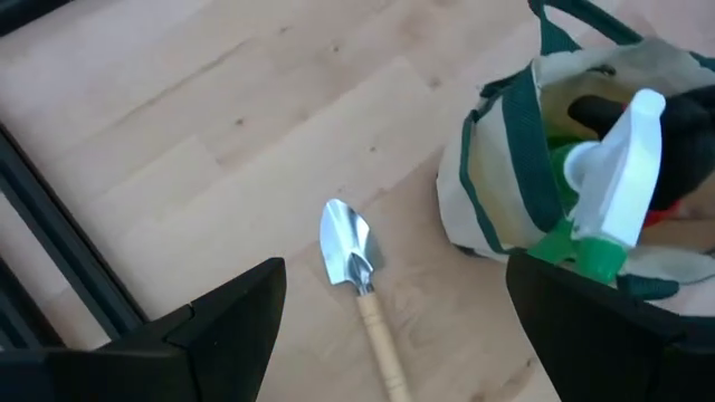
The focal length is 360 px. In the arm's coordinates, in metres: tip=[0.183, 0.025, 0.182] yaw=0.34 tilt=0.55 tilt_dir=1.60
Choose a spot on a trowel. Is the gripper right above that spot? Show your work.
Trowel: pixel (349, 246)
Going straight down, the gripper lands at: (330, 268)
Error right in the picture ≈ 0.015 m
Error up in the picture ≈ 0.018 m
Picture right, in the arm's axes = (cos(yaw), sin(yaw)) = (cos(0.34), sin(0.34)) = (0.943, 0.333)
Picture up, in the arm's axes = (-sin(yaw), cos(yaw)) = (-0.333, 0.943)
Move = error right * picture right + error up * picture up = 0.015 * (0.943, 0.333) + 0.018 * (-0.333, 0.943) = (0.008, 0.022) m
Target = tip + move = (0.183, 0.025) + (0.008, 0.022) = (0.191, 0.047) m
Distance to move = sqrt(0.008^2 + 0.022^2) = 0.023 m
Lined up (within 0.02 m)? 0.023 >= 0.02, so no
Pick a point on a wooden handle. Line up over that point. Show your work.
Wooden handle: pixel (381, 338)
Going straight down, the gripper lands at: (330, 268)
Error right in the picture ≈ 0.040 m
Error up in the picture ≈ -0.055 m
Picture right, in the arm's axes = (cos(yaw), sin(yaw)) = (cos(0.34), sin(0.34)) = (0.943, 0.333)
Picture up, in the arm's axes = (-sin(yaw), cos(yaw)) = (-0.333, 0.943)
Move = error right * picture right + error up * picture up = 0.040 * (0.943, 0.333) + (-0.055) * (-0.333, 0.943) = (0.056, -0.039) m
Target = tip + move = (0.183, 0.025) + (0.056, -0.039) = (0.239, -0.014) m
Distance to move = sqrt(0.056^2 + (-0.039)^2) = 0.068 m
Already lined up (within 0.02 m)? 0.068 >= 0.02, so no
